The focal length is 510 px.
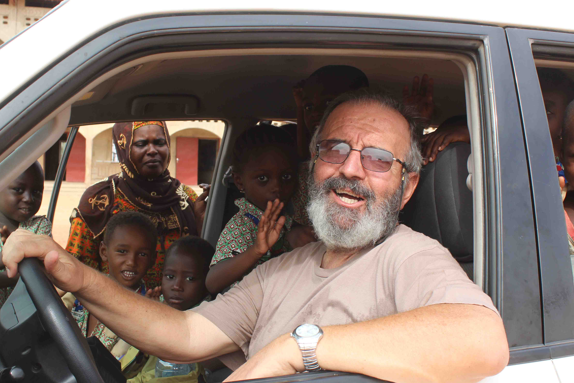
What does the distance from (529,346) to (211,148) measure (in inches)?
1113

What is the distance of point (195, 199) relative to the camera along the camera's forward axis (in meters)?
4.11

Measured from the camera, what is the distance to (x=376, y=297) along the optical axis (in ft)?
4.89

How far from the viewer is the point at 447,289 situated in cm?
123

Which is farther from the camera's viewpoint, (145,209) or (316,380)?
(145,209)

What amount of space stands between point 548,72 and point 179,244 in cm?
194

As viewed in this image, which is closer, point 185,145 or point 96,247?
point 96,247

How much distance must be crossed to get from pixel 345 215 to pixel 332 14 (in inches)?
29.0

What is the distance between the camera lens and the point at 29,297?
1320 mm

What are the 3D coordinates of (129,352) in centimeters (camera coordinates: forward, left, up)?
(219, 69, -70)

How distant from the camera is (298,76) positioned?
2.63m

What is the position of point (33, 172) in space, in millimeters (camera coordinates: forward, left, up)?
(3106, 1572, 116)

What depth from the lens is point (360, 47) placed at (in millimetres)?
1226

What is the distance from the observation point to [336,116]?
6.26 feet

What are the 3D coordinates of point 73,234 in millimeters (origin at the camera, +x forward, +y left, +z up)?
(3492, 1485, -300)

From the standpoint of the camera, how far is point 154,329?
1615 mm

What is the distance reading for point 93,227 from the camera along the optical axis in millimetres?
3503

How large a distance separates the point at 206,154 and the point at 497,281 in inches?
1112

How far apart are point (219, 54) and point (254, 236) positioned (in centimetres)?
145

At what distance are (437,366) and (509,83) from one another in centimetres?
69

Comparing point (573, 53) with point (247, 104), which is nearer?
point (573, 53)

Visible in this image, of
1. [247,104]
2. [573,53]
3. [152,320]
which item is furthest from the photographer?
[247,104]

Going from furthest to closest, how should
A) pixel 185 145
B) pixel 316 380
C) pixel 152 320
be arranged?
pixel 185 145
pixel 152 320
pixel 316 380
